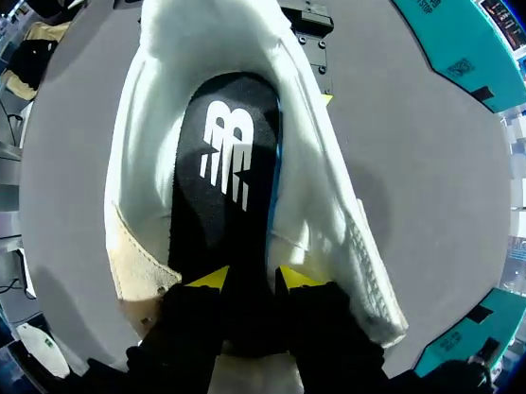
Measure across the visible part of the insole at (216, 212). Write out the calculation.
Real size ≈ 5.6 cm
Edges: (172, 211), (269, 214)
Size in pixels = √((269 − 172)² + (214 − 211)²) = 97 px
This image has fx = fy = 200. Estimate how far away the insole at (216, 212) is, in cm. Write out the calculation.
Depth = focal length × real size / size in pixels = 200 × 5.6 / 97 = 11.5 cm
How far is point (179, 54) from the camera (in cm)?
7.2
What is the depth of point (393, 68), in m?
0.150
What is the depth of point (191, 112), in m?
0.106
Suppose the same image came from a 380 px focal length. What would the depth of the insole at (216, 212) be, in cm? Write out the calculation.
Depth = focal length × real size / size in pixels = 380 × 5.6 / 97 = 21.9 cm
